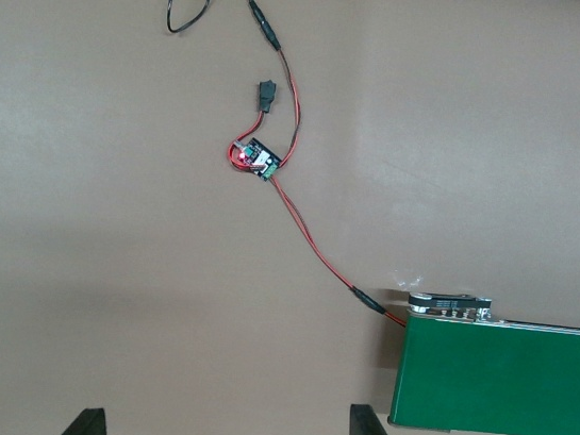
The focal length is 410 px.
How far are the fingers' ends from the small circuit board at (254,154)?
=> 424 mm
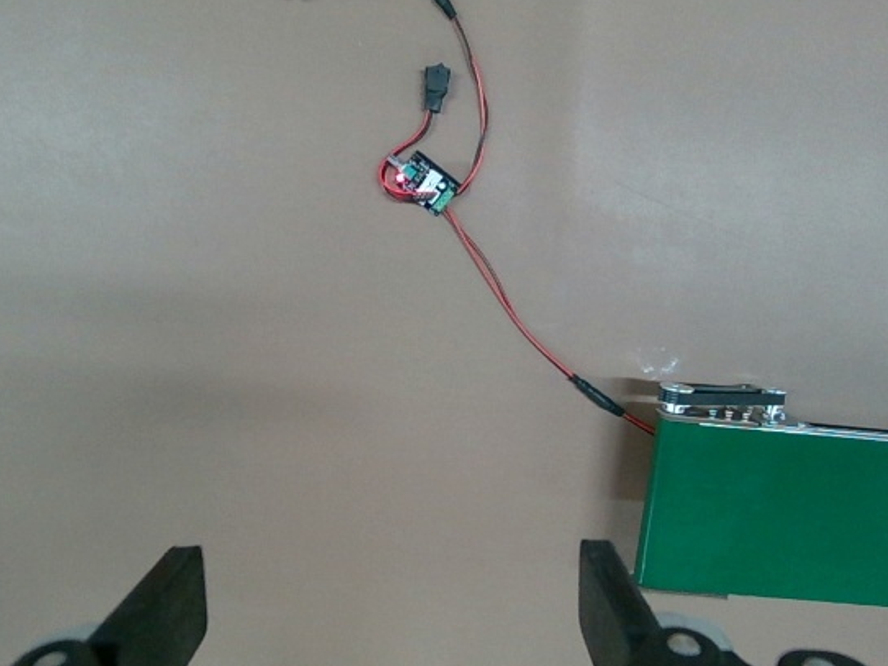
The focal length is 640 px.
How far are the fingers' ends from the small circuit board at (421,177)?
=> 423 mm
